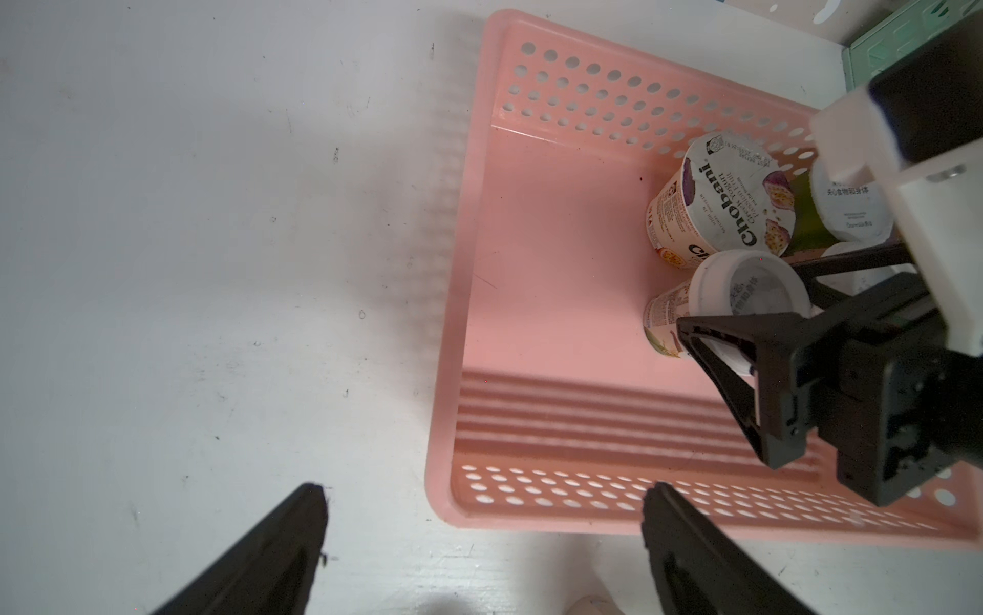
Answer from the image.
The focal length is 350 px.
Quick one: lateral offset from the jaws to the pink basket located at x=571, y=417 in mm? Positive means right.
61
how far ahead along the gripper direction is the Chobani cup located at x=725, y=203
(in mm)
177
Does aligning the hand with the Chobani cup located at x=725, y=203 involve moving right? Answer yes or no.
Yes
